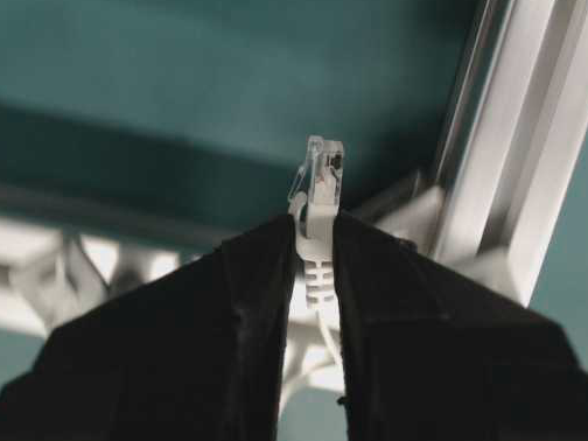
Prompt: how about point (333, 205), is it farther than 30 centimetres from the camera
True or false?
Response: False.

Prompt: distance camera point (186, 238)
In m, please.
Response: 0.211 metres.

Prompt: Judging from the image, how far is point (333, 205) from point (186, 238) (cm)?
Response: 6.6 centimetres.

